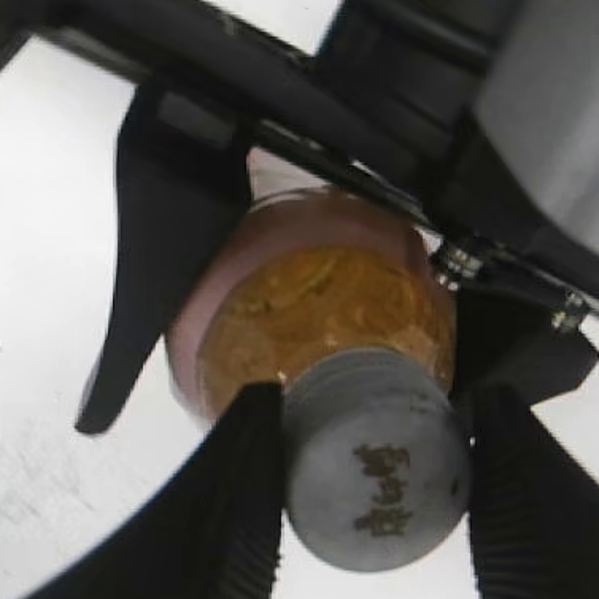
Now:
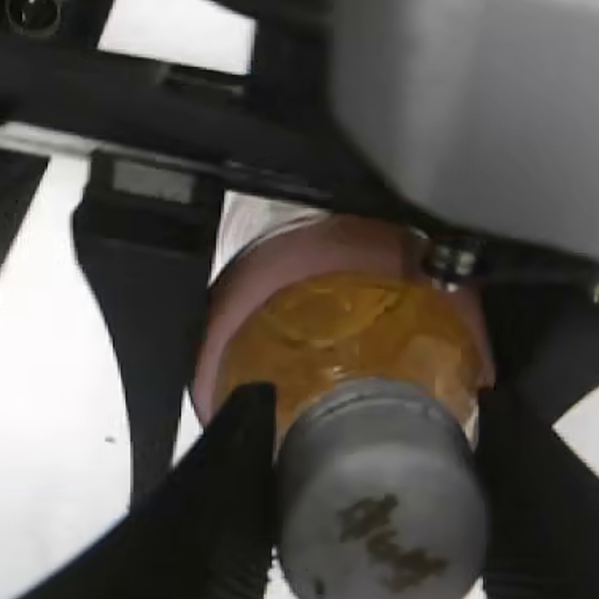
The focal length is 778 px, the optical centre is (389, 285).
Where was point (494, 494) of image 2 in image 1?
on the gripper
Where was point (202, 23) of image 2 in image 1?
out of view
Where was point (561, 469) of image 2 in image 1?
on the gripper
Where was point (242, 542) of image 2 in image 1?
on the gripper
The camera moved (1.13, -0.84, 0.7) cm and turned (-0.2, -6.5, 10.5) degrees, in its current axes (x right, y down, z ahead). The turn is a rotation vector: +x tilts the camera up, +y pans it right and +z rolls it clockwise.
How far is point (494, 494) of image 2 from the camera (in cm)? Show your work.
Same point in image 1: it moves with the camera, so can't triangulate
Depth by eye ≈ 10.8 cm
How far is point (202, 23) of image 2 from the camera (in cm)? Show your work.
Same point in image 1: out of view, so can't triangulate
Depth by eye ≈ 28.5 cm
